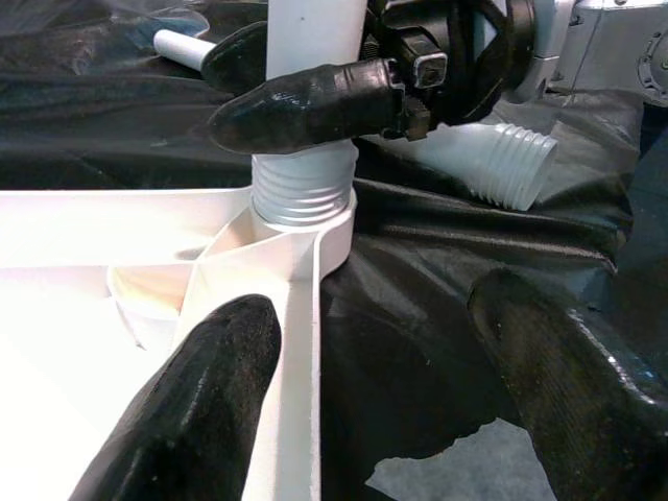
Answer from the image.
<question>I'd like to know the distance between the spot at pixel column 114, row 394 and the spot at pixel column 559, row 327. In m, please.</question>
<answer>0.162</answer>
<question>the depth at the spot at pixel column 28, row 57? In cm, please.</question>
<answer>35.0</answer>
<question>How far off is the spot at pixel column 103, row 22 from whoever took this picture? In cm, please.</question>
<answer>40.6</answer>
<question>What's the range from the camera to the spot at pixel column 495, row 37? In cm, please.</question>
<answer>16.0</answer>
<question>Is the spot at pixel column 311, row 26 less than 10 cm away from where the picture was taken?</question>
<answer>no</answer>
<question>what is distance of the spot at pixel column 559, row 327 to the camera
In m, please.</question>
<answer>0.071</answer>
